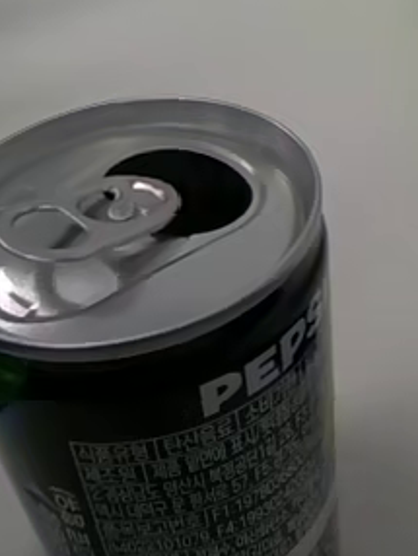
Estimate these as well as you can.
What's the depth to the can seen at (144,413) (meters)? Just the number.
0.087
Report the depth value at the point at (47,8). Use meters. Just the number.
0.431
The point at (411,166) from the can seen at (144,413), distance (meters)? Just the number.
0.208
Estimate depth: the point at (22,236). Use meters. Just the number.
0.097
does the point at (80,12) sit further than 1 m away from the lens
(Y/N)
N
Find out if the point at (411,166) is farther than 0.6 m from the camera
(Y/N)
N
